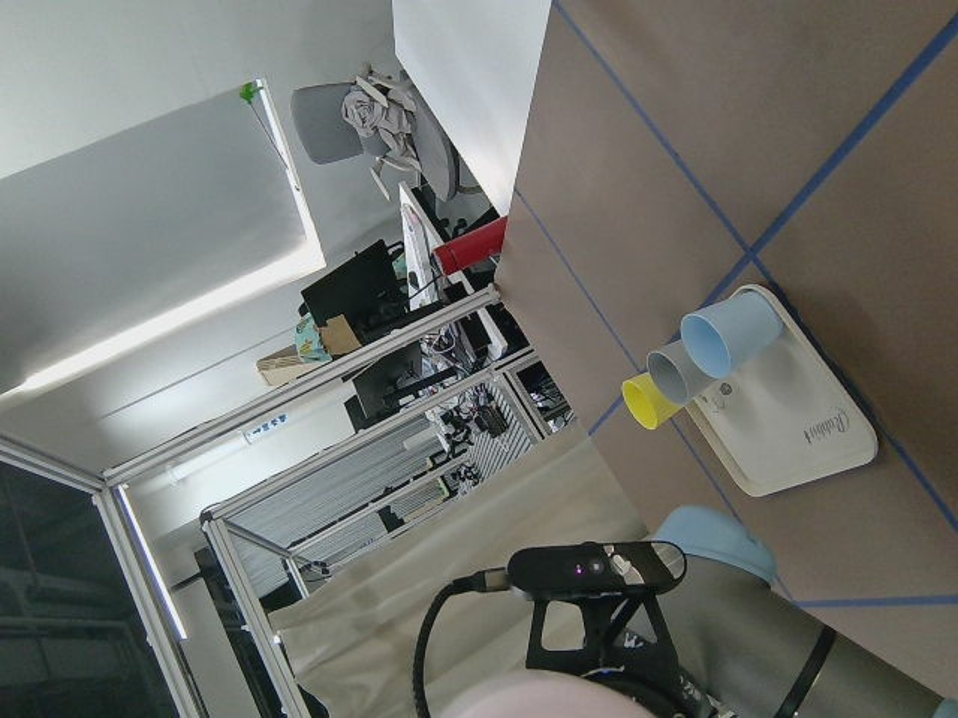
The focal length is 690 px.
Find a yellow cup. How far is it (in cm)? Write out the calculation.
Pixel: (647, 403)
Opposite edges: (627, 380), (665, 420)
Apparent size = √((665 - 627)² + (420 - 380)²) = 55 px
True size ≈ 8.0 cm
Depth = focal length × true size / apparent size = 690 × 8.0 / 55 = 100.4 cm
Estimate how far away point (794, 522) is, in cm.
90.4
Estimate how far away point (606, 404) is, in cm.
130.6
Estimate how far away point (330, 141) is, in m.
3.112
